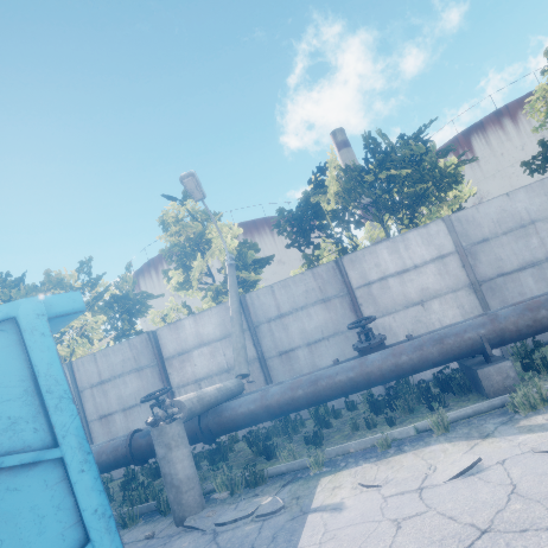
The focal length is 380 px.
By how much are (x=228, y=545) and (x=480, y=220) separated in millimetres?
8850

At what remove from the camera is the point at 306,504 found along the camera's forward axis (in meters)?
4.66

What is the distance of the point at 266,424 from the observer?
1013 cm

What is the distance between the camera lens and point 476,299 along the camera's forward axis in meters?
9.17

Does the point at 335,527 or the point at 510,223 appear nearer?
the point at 335,527

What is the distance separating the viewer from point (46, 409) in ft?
8.60

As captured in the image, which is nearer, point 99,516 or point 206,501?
point 99,516

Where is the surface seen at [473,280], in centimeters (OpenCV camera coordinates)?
(493, 17, 919)

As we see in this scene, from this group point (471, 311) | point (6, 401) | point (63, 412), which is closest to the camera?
point (6, 401)

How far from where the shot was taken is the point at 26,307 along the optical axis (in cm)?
277

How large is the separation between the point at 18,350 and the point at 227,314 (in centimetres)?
816

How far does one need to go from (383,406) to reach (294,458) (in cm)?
236

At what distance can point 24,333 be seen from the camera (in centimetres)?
270

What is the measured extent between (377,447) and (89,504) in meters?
4.48

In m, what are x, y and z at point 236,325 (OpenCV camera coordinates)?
(-0.95, 1.35, 9.81)

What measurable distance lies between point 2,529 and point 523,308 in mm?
7177

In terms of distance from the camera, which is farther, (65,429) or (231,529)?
(231,529)

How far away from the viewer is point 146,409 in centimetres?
1100

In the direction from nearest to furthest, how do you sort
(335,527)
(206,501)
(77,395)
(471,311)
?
(335,527) < (206,501) < (471,311) < (77,395)

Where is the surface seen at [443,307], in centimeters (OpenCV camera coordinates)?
(424, 86, 934)

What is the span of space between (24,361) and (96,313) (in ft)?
49.4

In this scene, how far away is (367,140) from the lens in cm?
1372

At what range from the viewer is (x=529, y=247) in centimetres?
902
